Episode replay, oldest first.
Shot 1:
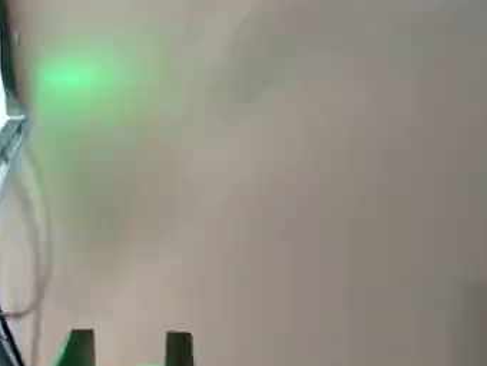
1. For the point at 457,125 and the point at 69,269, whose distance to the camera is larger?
the point at 69,269
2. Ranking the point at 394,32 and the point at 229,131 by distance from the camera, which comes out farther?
the point at 229,131
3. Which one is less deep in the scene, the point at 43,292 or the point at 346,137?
the point at 346,137
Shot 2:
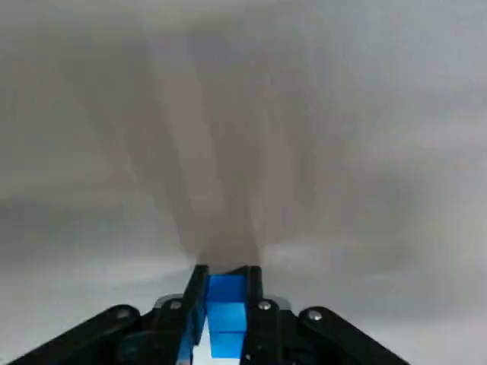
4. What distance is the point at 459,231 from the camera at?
~0.144 m
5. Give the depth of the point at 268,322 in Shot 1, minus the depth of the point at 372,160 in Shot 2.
0.115 m
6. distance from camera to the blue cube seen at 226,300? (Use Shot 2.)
~0.131 m
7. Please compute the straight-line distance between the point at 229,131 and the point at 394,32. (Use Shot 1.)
~0.081 m
